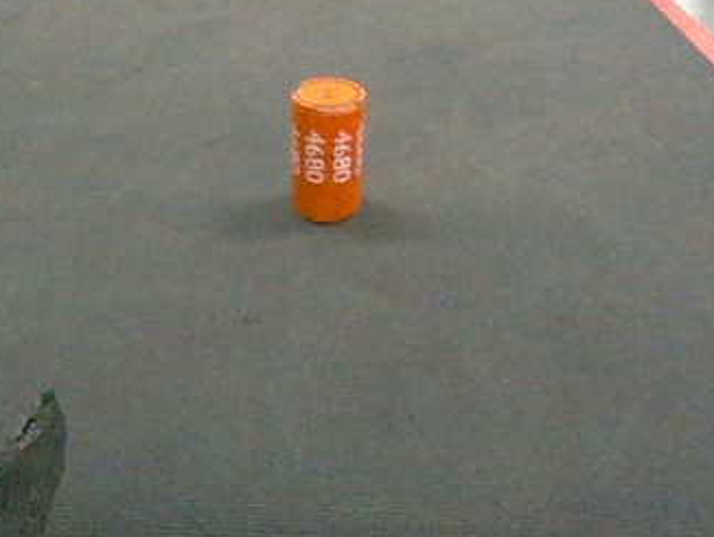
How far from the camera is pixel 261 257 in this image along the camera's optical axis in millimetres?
518

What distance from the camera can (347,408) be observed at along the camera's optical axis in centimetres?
41.4

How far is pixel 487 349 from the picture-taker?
45.6cm

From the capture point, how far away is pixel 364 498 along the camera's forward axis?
37.6 cm

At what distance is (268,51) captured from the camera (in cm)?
82.3

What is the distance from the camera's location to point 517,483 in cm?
38.5

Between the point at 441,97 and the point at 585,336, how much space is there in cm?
33.7

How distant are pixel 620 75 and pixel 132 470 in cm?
60.6

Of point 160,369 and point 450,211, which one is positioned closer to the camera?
point 160,369

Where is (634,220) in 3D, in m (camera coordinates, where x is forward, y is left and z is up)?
(0.579, -0.179, 0.032)

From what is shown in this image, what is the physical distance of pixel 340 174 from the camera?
1.754 ft

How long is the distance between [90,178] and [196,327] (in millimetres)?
192

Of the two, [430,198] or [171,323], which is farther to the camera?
[430,198]

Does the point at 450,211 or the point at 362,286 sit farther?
the point at 450,211

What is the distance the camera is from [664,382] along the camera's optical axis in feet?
1.45

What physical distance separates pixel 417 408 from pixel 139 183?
0.28 meters

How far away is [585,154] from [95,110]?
38.7cm

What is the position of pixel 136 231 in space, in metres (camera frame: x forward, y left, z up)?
(0.538, 0.138, 0.023)

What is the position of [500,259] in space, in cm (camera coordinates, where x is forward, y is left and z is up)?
(52.8, -8.4, 0.5)

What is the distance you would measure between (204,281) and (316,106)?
122mm

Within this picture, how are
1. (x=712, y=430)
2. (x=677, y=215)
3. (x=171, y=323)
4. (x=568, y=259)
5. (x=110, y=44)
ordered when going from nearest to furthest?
(x=712, y=430) → (x=171, y=323) → (x=568, y=259) → (x=677, y=215) → (x=110, y=44)

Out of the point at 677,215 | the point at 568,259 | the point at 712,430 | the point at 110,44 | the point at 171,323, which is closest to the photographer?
the point at 712,430

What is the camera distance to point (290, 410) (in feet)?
1.35
